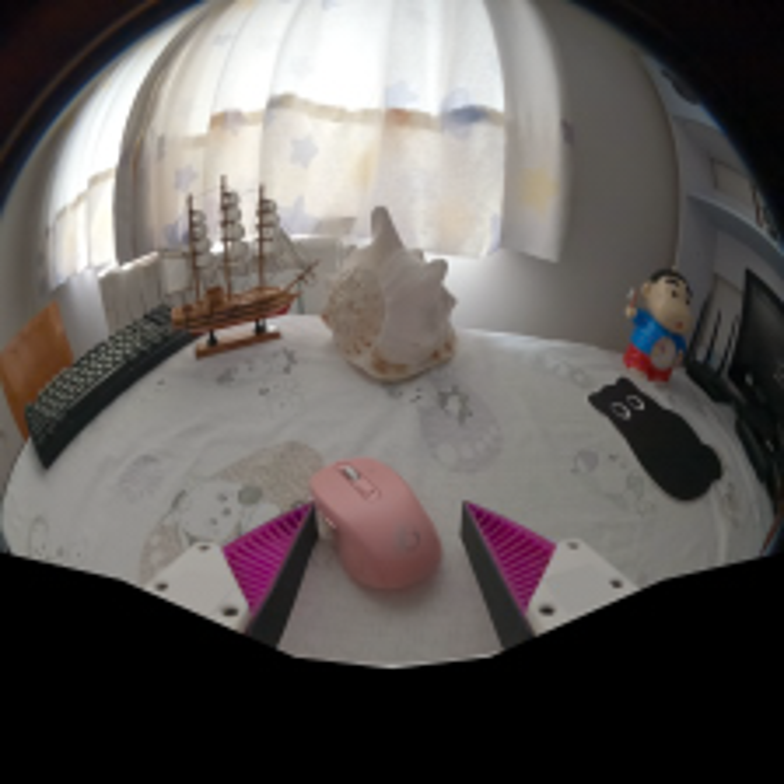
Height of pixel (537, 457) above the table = 0.0 centimeters
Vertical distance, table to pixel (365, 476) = 3.5 centimeters
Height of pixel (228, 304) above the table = 6.8 centimeters
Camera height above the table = 19.4 centimeters
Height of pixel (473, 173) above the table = 27.7 centimeters
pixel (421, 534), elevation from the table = 2.9 centimeters
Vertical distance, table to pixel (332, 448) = 0.0 centimeters
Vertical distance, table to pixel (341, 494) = 3.5 centimeters
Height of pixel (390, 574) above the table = 1.7 centimeters
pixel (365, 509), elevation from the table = 3.4 centimeters
